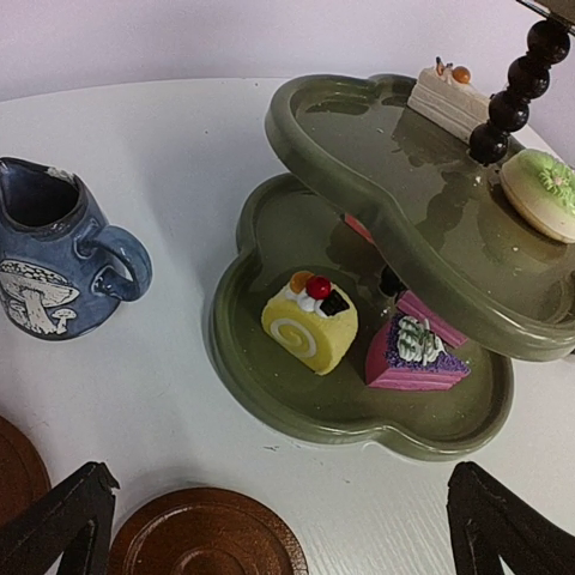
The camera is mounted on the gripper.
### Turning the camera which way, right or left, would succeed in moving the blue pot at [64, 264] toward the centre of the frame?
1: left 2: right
1

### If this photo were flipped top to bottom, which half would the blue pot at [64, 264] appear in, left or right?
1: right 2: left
2

